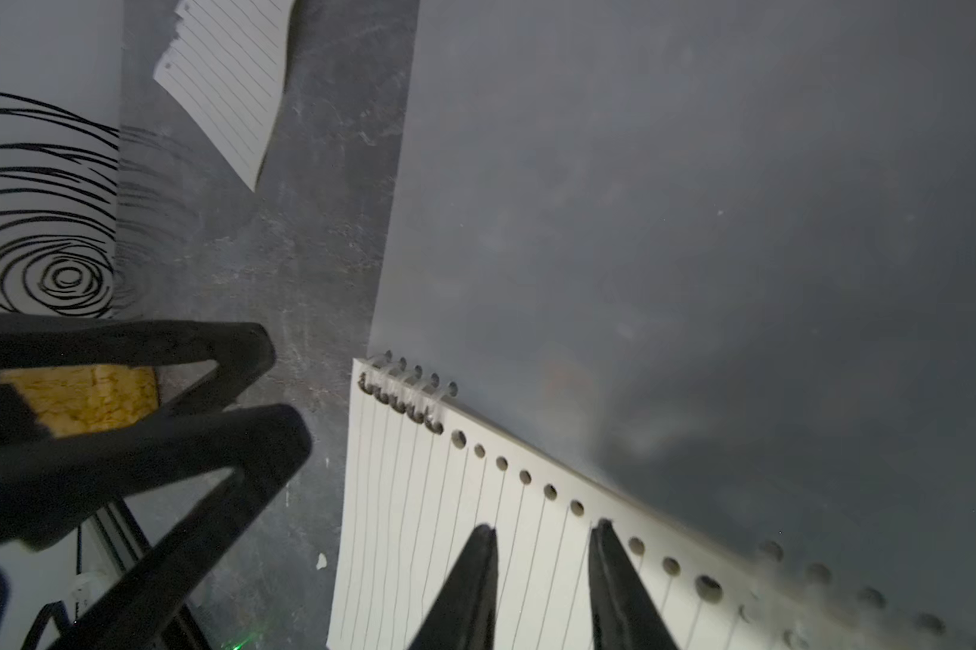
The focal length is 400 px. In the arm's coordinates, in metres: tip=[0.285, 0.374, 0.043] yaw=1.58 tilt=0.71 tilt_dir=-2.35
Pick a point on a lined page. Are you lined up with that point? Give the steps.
Lined page: pixel (222, 62)
Going straight down, the gripper lands at: (598, 495)
Offset right in the image ≈ -0.245 m
Offset up in the image ≈ 0.196 m
Image right, in the arm's axes = (cos(yaw), sin(yaw)) = (cos(1.58), sin(1.58)) = (-0.009, 1.000)
Image up, in the arm's axes = (-sin(yaw), cos(yaw)) = (-1.000, -0.009)
Move = offset right * image right + offset up * image up = -0.245 * (-0.009, 1.000) + 0.196 * (-1.000, -0.009) = (-0.194, -0.247) m
Target = tip + move = (0.285, 0.374) + (-0.194, -0.247) = (0.091, 0.127) m
Length of the move = sqrt((-0.194)^2 + (-0.247)^2) = 0.314 m
Lined up (within 0.02 m)? 0.314 >= 0.02, so no
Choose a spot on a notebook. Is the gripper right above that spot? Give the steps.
Notebook: pixel (437, 474)
Going straight down, the gripper lands at: (598, 495)
Offset right in the image ≈ -0.068 m
Offset up in the image ≈ -0.007 m (measured in the arm's xy plane; from this camera angle, the point appears above the landing spot)
Image right, in the arm's axes = (cos(yaw), sin(yaw)) = (cos(1.58), sin(1.58)) = (-0.009, 1.000)
Image up, in the arm's axes = (-sin(yaw), cos(yaw)) = (-1.000, -0.009)
Move = offset right * image right + offset up * image up = -0.068 * (-0.009, 1.000) + (-0.007) * (-1.000, -0.009) = (0.008, -0.068) m
Target = tip + move = (0.285, 0.374) + (0.008, -0.068) = (0.293, 0.306) m
Length of the move = sqrt(0.008^2 + (-0.068)^2) = 0.068 m
Lined up (within 0.02 m)? 0.068 >= 0.02, so no
